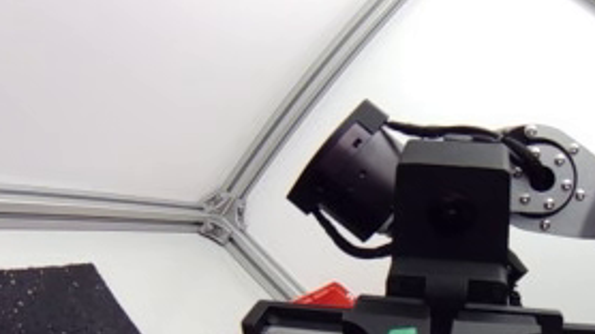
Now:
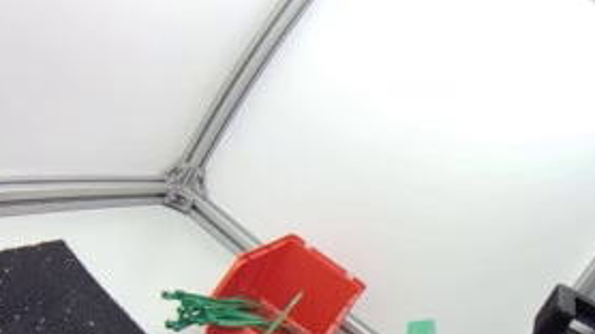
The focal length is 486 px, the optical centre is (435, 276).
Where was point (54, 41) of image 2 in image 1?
[101, 49]
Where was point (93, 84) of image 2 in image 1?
[138, 100]
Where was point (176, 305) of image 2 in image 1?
out of view
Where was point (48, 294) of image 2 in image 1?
[73, 324]
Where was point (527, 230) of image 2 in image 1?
[577, 297]
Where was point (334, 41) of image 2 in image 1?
[392, 83]
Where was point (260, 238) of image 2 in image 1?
[300, 282]
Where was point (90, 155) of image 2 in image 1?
[128, 174]
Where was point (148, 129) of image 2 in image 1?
[191, 154]
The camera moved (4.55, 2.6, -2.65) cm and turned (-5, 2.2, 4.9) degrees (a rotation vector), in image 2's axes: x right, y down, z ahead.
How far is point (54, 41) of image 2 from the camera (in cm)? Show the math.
In image 1: (101, 49)
Lens distortion: too large to triangulate
Estimated depth ~ 40.2 cm
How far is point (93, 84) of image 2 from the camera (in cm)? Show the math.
In image 1: (138, 100)
Lens distortion: too large to triangulate
Estimated depth ~ 51.0 cm
